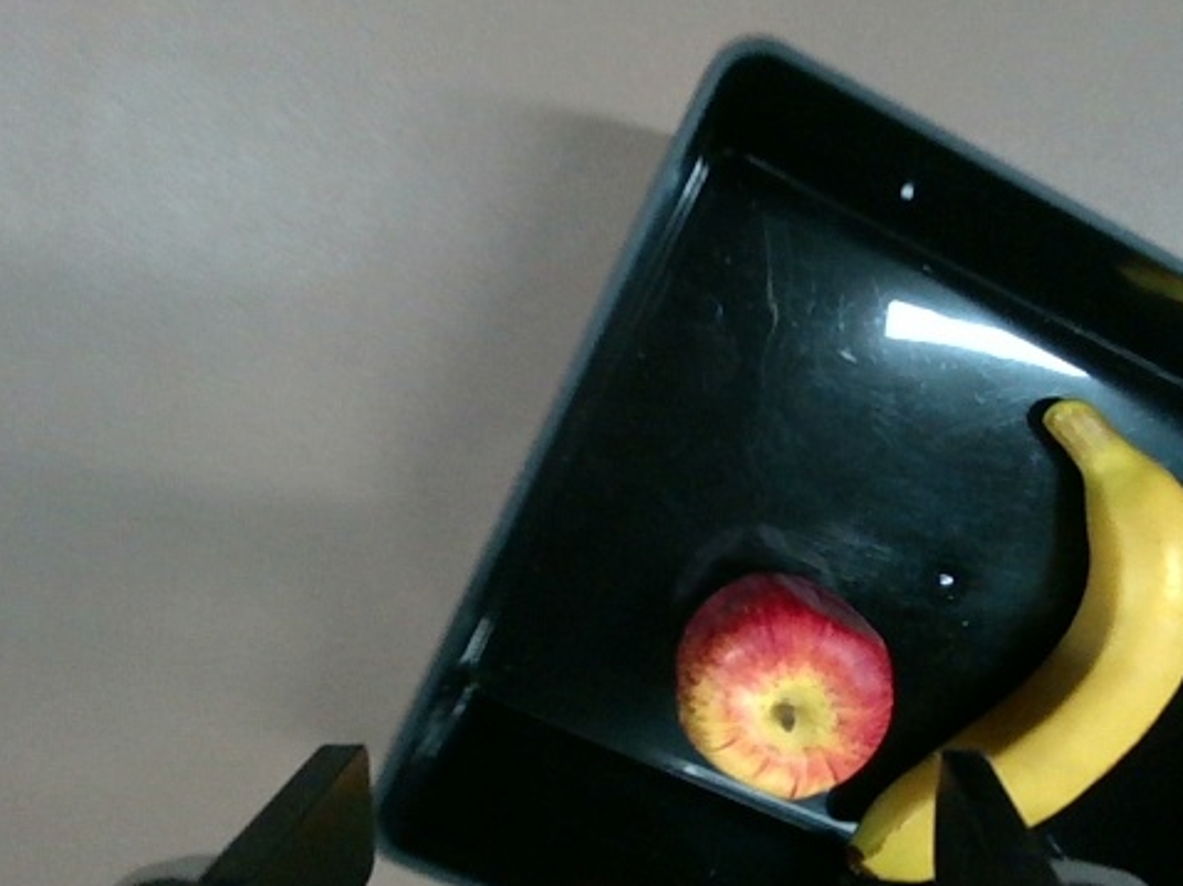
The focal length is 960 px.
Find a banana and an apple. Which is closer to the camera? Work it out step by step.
Banana: pixel (1109, 676), depth: about 33.5 cm
Apple: pixel (785, 674), depth: about 30.0 cm
Depths: 30.0 < 33.5
Closer: apple
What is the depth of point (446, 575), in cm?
35.4
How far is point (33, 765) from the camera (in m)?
0.351
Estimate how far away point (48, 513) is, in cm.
33.9
